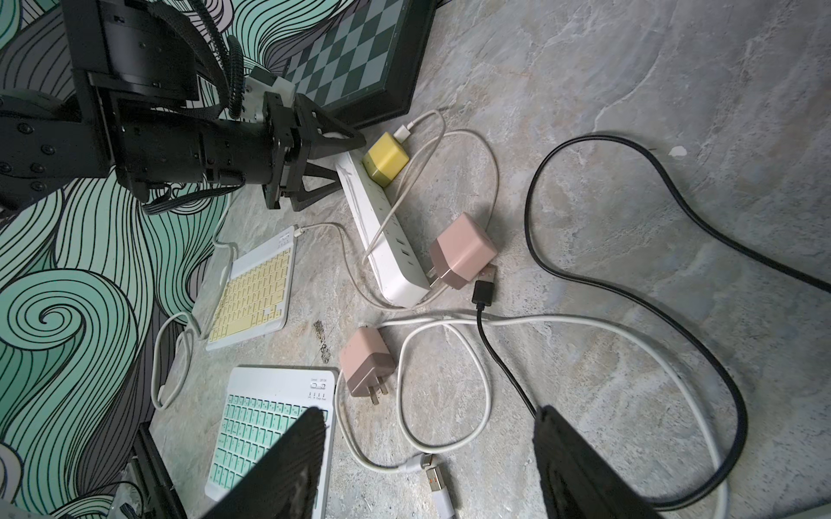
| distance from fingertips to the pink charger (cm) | 14 |
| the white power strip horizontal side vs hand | left |
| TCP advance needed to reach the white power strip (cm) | 18 |
